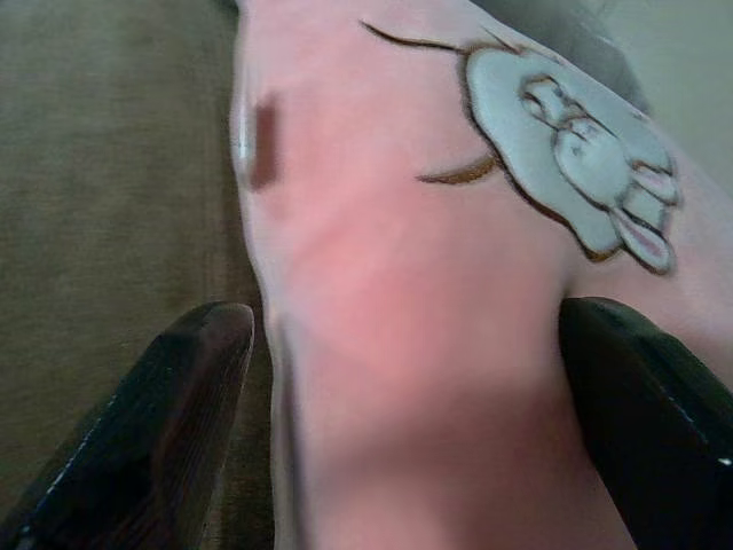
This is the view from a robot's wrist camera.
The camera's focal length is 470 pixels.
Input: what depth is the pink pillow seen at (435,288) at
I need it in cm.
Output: 9.2
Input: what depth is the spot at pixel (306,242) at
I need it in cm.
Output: 11.2
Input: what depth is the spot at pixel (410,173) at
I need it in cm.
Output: 10.8
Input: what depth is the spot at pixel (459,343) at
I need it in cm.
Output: 8.8
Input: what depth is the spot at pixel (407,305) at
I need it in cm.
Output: 9.2
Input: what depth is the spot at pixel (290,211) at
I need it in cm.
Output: 12.0
